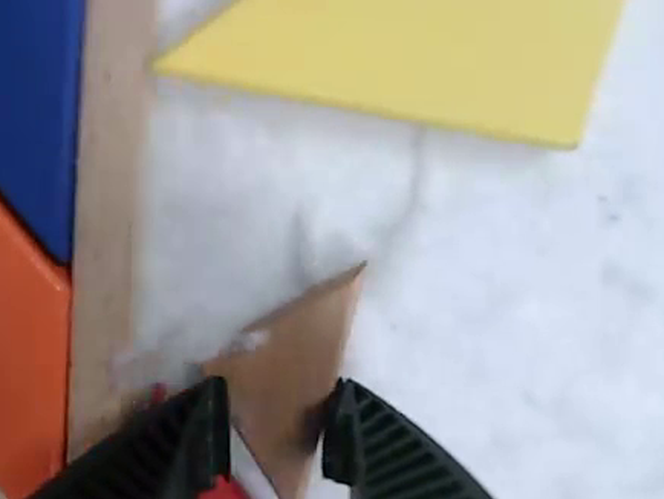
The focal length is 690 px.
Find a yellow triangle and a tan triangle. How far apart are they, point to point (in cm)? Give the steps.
Yellow triangle: pixel (475, 26), depth ≈ 10.4 cm
Tan triangle: pixel (280, 381), depth ≈ 11.9 cm
Gap in the image plane ≈ 6.2 cm
Depth gap = 11.9 - 10.4 = 1.5 cm
Total distance = √(gap in the image plane² + depth gap²) = √(6.2² + 1.5²) = 6.4 cm
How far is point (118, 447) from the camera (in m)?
0.10
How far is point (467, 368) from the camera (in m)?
0.12
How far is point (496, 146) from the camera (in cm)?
11.3
